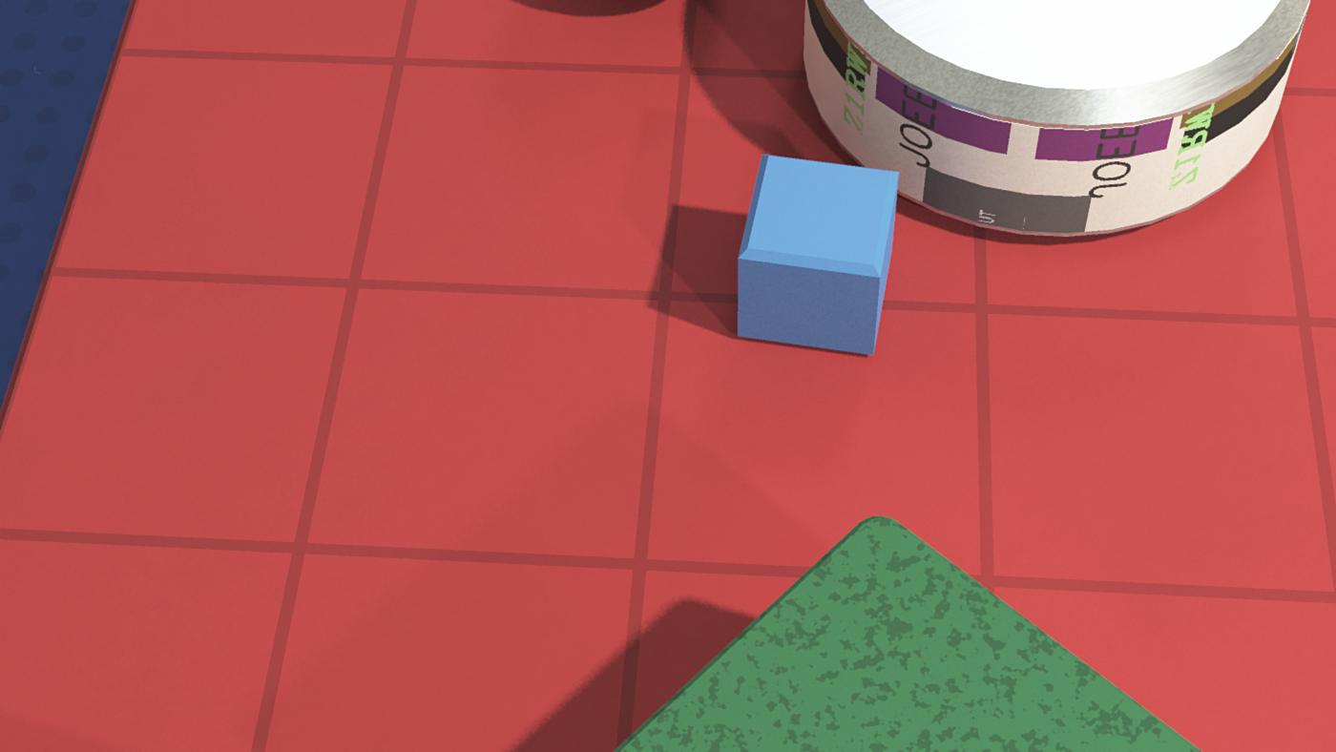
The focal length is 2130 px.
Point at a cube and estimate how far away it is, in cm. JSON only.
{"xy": [816, 254], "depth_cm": 33.3}
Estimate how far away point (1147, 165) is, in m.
0.346
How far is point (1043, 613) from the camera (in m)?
0.319
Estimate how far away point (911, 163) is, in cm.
35.7
